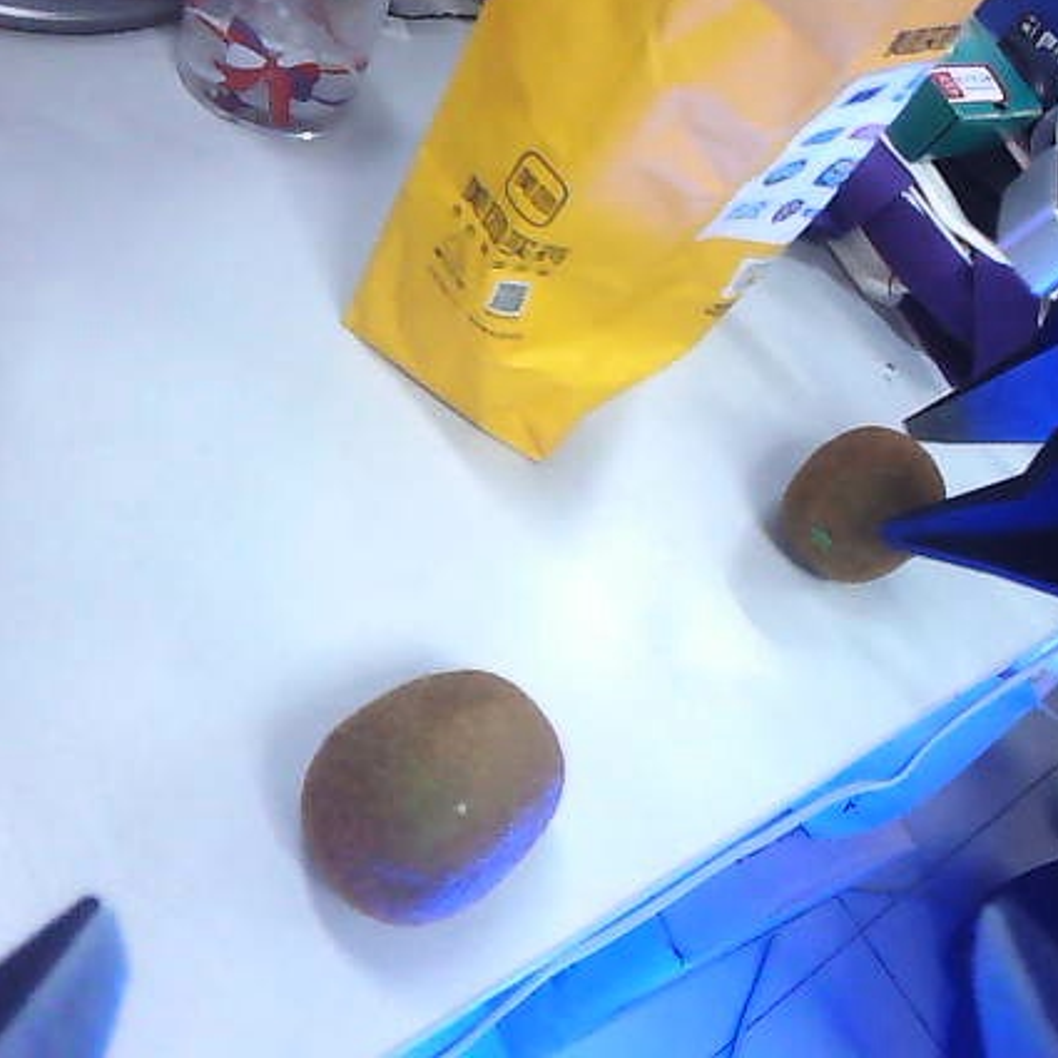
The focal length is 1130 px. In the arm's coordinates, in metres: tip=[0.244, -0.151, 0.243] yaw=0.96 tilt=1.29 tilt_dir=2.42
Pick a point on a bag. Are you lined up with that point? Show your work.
Bag: pixel (660, 88)
Where the gripper would land if lowered vertically: below the picture
Offset right in the picture ≈ 0.029 m
Offset up in the picture ≈ 0.252 m
Picture right, in the arm's axes = (cos(yaw), sin(yaw)) = (cos(0.96), sin(0.96)) = (0.574, 0.819)
Picture up, in the arm's axes = (-sin(yaw), cos(yaw)) = (-0.819, 0.574)
Move = offset right × picture right + offset up × picture up = 0.029 × (0.574, 0.819) + 0.252 × (-0.819, 0.574) = (-0.190, 0.168) m
Target = tip + move = (0.244, -0.151) + (-0.190, 0.168) = (0.054, 0.017) m
Distance to move = √((-0.190)² + 0.168²) = 0.254 m
Lined up (within 0.02 m)? 0.254 ≥ 0.02, so no
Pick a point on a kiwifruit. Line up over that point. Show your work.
Kiwifruit: pixel (862, 506)
Where the gripper would land if lowered vertically: below the picture
Offset right in the picture ≈ 0.165 m
Offset up in the picture ≈ 0.252 m
Picture right, in the arm's axes = (cos(yaw), sin(yaw)) = (cos(0.96), sin(0.96)) = (0.574, 0.819)
Picture up, in the arm's axes = (-sin(yaw), cos(yaw)) = (-0.819, 0.574)
Move = offset right × picture right + offset up × picture up = 0.165 × (0.574, 0.819) + 0.252 × (-0.819, 0.574) = (-0.112, 0.280) m
Target = tip + move = (0.244, -0.151) + (-0.112, 0.280) = (0.132, 0.129) m
Distance to move = √((-0.112)² + 0.280²) = 0.302 m
Lined up already (within 0.02 m)? 0.302 ≥ 0.02, so no
